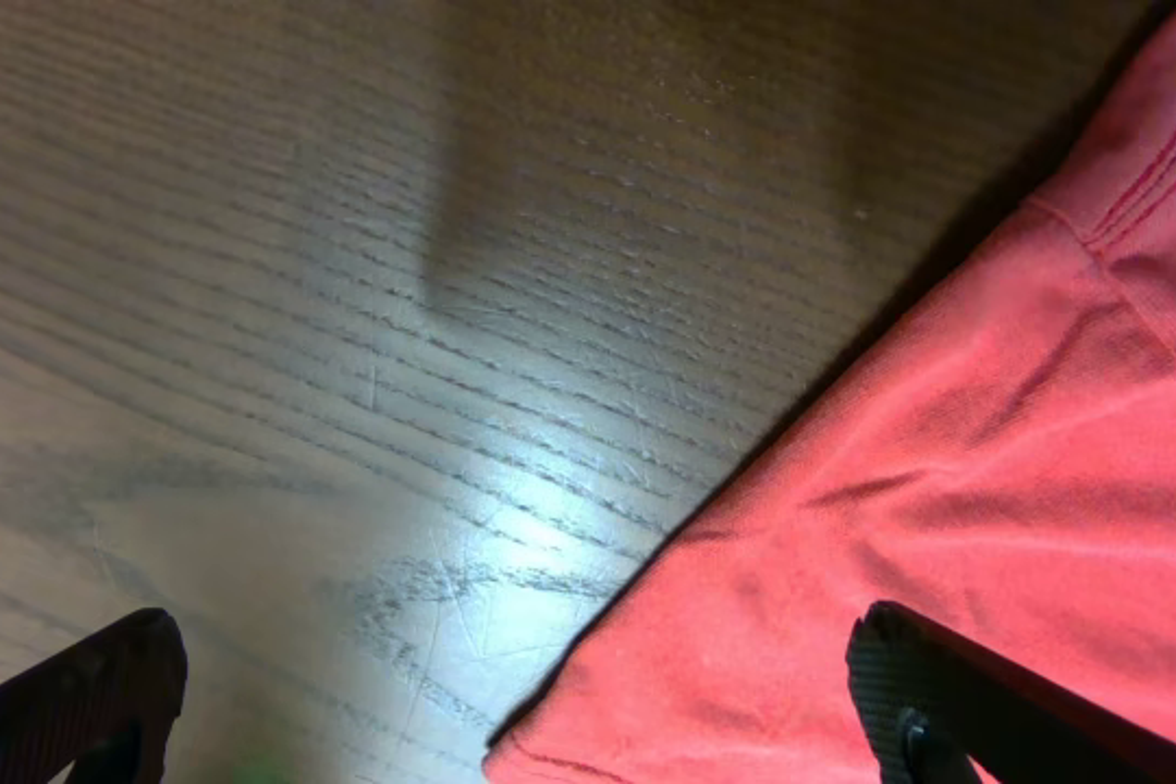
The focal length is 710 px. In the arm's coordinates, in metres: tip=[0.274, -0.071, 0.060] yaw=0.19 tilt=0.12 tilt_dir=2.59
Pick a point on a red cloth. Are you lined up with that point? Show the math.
Red cloth: pixel (978, 491)
Spot straight below the gripper: (541, 425)
Error right in the picture ≈ 0.097 m
Error up in the picture ≈ -0.009 m
Picture right, in the arm's axes = (cos(yaw), sin(yaw)) = (cos(0.19), sin(0.19)) = (0.982, 0.189)
Picture up, in the arm's axes = (-sin(yaw), cos(yaw)) = (-0.189, 0.982)
Move = error right × picture right + error up × picture up = 0.097 × (0.982, 0.189) + (-0.009) × (-0.189, 0.982) = (0.097, 0.009) m
Goal = tip + move = (0.274, -0.071) + (0.097, 0.009) = (0.371, -0.062) m
Length of the move = √(0.097² + 0.009²) = 0.097 m
Lined up (within 0.02 m)? 0.097 ≥ 0.02, so no
